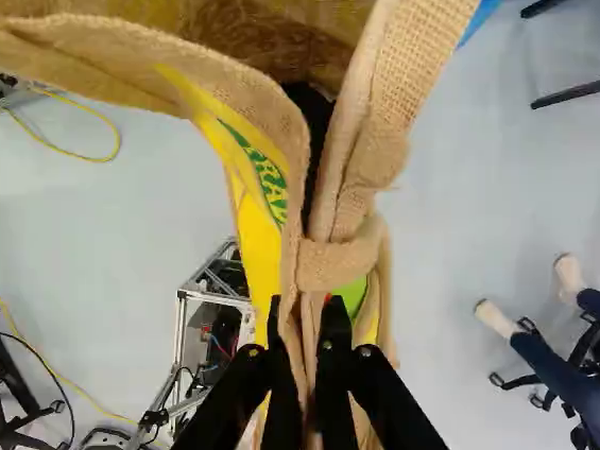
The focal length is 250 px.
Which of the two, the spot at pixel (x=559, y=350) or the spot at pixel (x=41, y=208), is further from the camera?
The spot at pixel (x=559, y=350).
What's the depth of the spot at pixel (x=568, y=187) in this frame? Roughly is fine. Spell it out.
One hundred sixteen centimetres.
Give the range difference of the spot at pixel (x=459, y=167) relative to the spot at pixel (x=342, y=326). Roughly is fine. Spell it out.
Ninety-nine centimetres.
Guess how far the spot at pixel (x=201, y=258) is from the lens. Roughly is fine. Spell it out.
One hundred twenty-three centimetres.
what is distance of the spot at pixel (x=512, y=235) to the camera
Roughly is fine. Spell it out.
One hundred twenty-one centimetres.
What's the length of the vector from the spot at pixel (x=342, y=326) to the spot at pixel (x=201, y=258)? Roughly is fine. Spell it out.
One hundred twenty centimetres.
